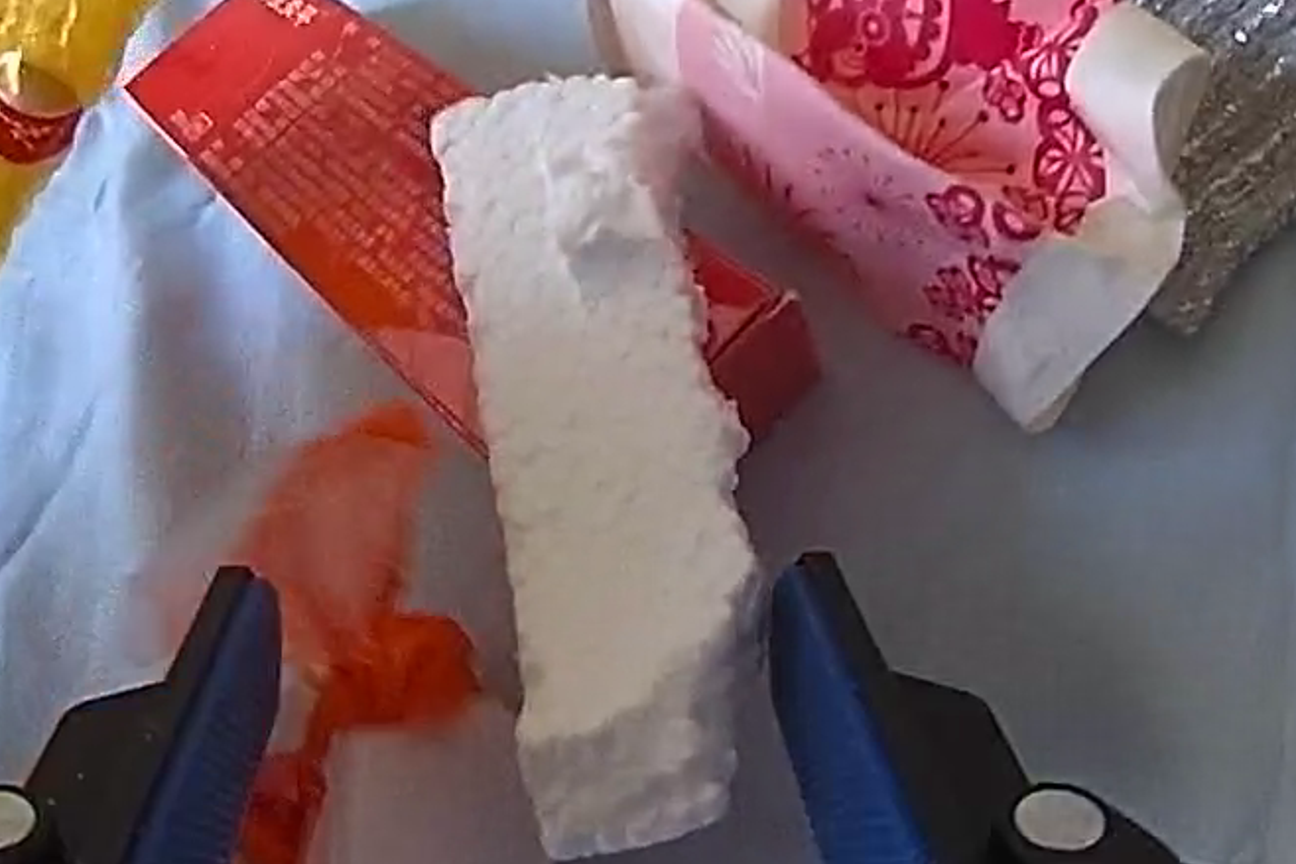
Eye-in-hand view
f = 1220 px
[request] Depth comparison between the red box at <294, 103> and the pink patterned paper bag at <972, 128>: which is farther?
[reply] The red box.
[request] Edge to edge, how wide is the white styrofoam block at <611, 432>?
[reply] 26 mm.
